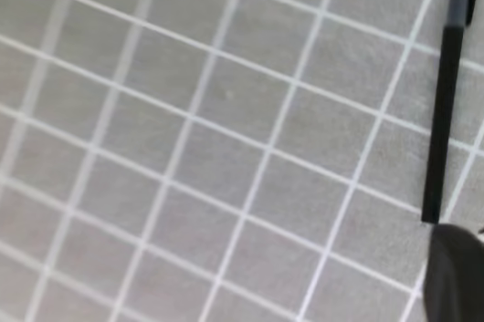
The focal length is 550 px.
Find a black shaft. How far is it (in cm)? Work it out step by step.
Pixel: (452, 34)
Edge pixels: (429, 221), (454, 26)
Size in pixels = √((454 - 429)² + (221 - 26)²) = 197 px
Physical size ≈ 10.4 cm
Distance = focal length · physical size / size in pixels = 550 · 10.4 / 197 = 29.0 cm
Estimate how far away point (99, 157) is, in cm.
31.6
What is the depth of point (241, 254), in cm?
30.1
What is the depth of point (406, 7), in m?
0.302
